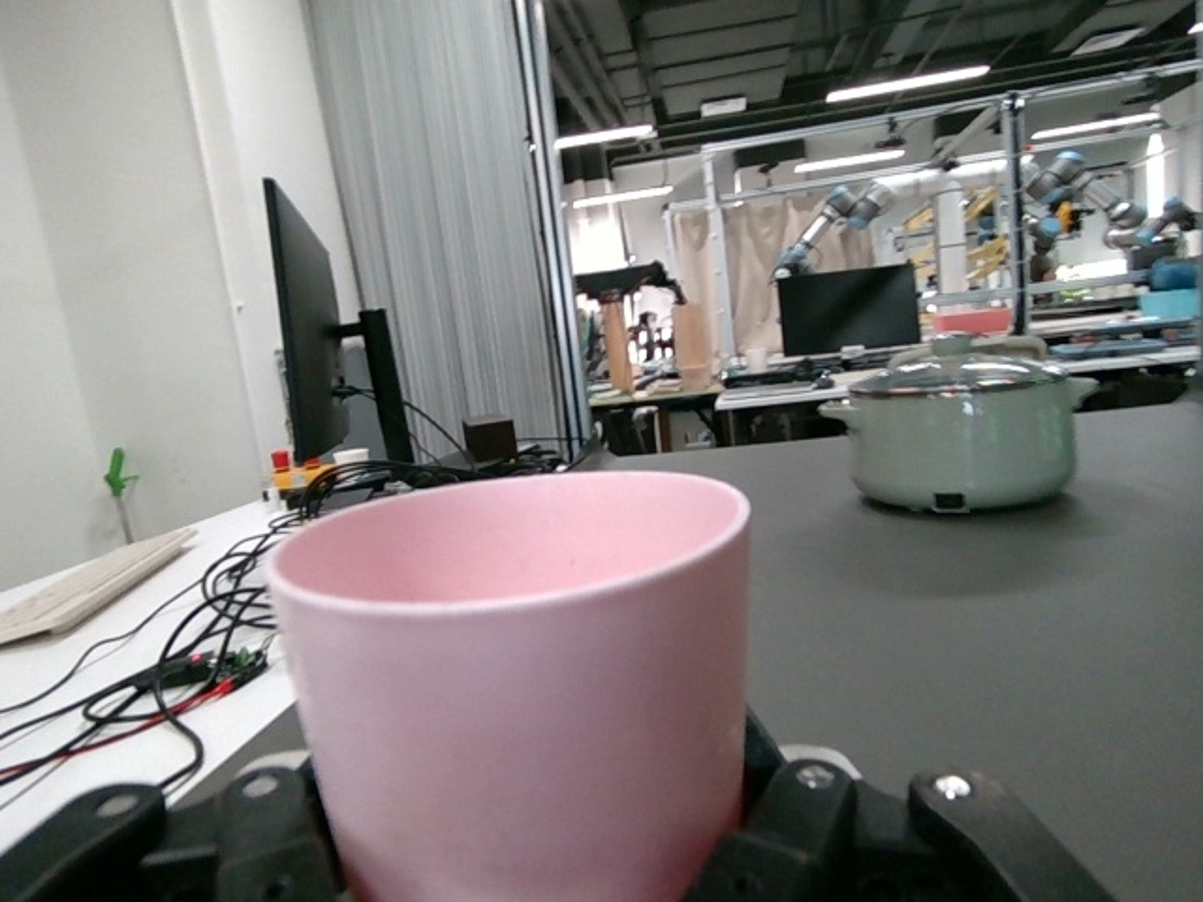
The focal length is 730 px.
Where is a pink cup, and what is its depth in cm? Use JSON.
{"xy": [515, 649], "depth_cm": 7.8}
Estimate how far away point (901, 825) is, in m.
0.107
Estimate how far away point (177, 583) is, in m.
0.957
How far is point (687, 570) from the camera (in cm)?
8.7
